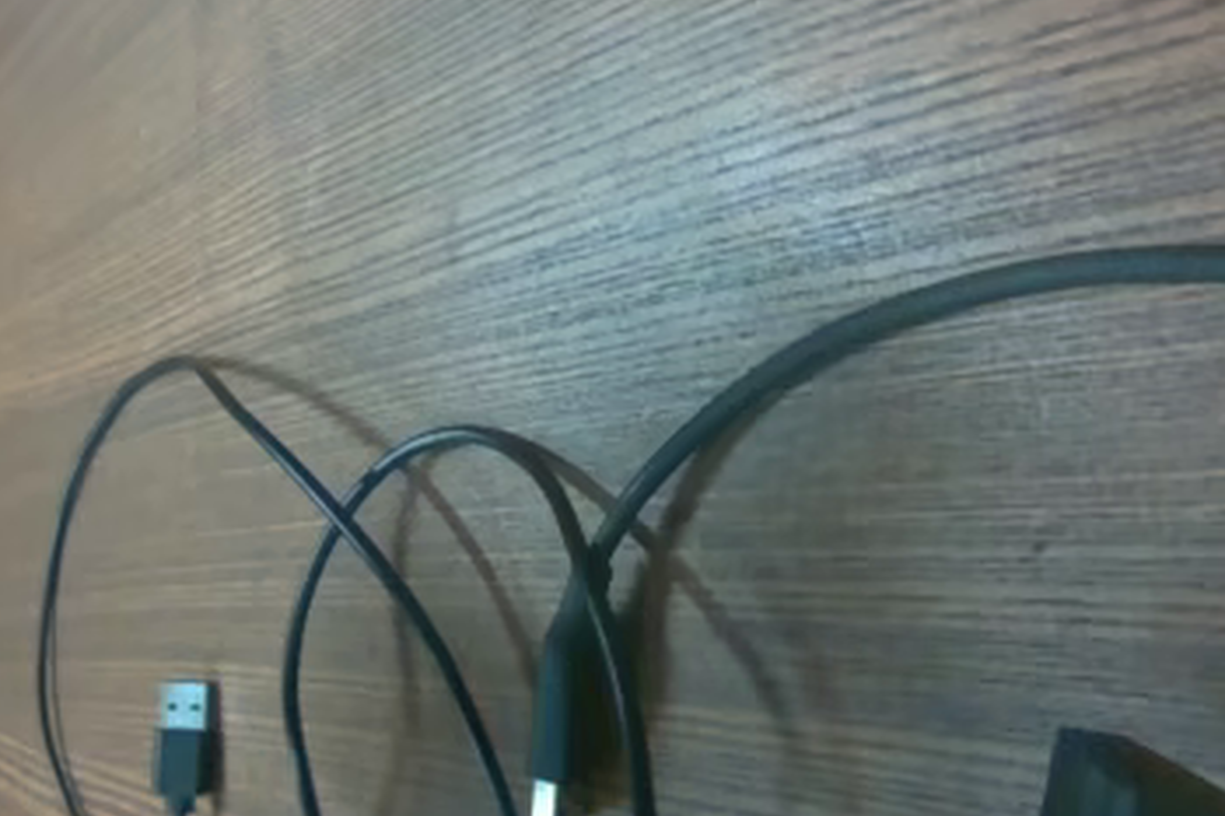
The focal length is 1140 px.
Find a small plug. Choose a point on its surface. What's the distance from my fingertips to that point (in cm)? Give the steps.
Where the fingertips would meet: at (518, 786), depth ≈ 9.5 cm
Small plug: at (187, 751), depth ≈ 30.1 cm
Ahead = object depth − fingertip depth = 30.1 − 9.5 = 20.6 cm
Right of the fingertips ≈ -8.9 cm
Down from the fingertips ≈ 6.7 cm
Total distance = √(ahead² + right² + down²) = √(20.6² + (-8.9)² + 6.7²) = 23.4 cm
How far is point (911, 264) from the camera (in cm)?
15.3
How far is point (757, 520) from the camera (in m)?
0.171
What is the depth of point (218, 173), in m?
0.299
